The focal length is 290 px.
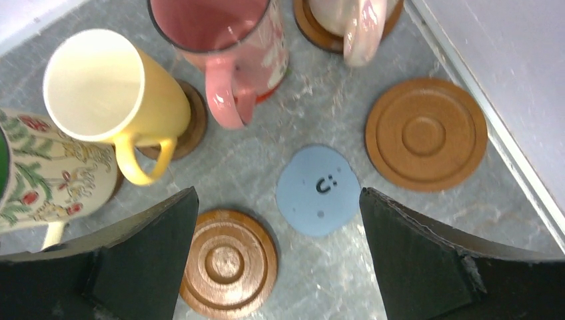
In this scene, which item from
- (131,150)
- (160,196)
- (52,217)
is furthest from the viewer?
(160,196)

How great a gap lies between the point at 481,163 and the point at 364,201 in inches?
7.80

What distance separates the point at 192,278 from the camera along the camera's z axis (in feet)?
0.955

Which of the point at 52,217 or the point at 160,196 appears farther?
the point at 160,196

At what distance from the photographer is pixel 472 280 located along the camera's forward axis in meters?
0.062

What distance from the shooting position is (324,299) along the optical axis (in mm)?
283

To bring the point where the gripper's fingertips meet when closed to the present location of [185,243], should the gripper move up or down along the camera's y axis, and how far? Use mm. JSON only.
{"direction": "down", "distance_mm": 20}

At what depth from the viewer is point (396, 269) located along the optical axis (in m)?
0.103

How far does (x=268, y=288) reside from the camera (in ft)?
0.920

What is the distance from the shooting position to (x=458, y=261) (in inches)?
2.63

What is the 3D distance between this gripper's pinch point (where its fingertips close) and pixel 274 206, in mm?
147

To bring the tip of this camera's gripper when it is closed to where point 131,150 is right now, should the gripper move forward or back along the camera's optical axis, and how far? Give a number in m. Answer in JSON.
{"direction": "forward", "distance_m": 0.061}

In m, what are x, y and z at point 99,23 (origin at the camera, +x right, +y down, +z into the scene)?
(-0.210, -0.159, 0.330)

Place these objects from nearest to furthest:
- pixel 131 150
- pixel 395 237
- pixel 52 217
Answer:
pixel 395 237 < pixel 131 150 < pixel 52 217

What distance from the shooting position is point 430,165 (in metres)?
0.269

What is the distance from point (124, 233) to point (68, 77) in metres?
0.192

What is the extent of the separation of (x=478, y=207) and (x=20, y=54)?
1.738 feet

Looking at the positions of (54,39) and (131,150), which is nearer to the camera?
(131,150)

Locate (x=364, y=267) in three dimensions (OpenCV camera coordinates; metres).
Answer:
(0.081, 0.104, 0.280)

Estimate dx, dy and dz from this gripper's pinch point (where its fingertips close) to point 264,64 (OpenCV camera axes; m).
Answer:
(-0.012, -0.093, 0.078)

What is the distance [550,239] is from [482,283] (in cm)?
29.3

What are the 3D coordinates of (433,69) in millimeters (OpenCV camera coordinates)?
(150, -90, 283)

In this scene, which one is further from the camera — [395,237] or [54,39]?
[54,39]

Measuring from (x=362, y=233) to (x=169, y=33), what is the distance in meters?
0.238

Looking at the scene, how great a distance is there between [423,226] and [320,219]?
0.198 m

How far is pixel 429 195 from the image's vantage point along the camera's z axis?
0.277 meters

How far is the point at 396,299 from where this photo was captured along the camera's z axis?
0.103 meters
